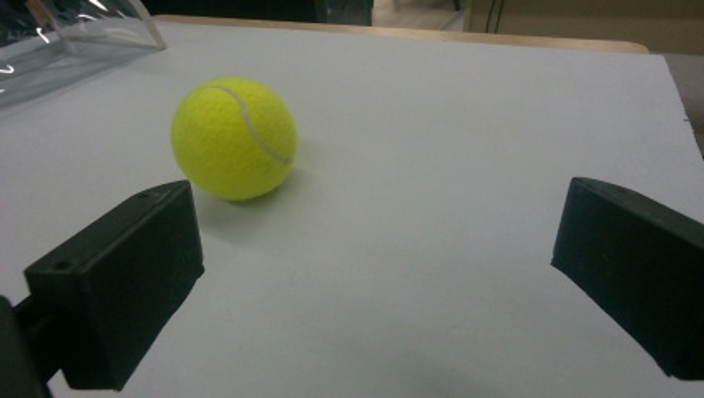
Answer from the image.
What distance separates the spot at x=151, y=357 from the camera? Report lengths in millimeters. 142 millimeters.
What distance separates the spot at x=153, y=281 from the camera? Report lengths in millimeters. 71 millimeters.
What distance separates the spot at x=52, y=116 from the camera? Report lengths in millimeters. 324 millimeters.
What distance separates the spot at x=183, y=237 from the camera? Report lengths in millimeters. 82 millimeters.
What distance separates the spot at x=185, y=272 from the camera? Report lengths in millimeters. 82 millimeters.
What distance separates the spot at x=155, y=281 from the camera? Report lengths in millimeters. 71 millimeters.
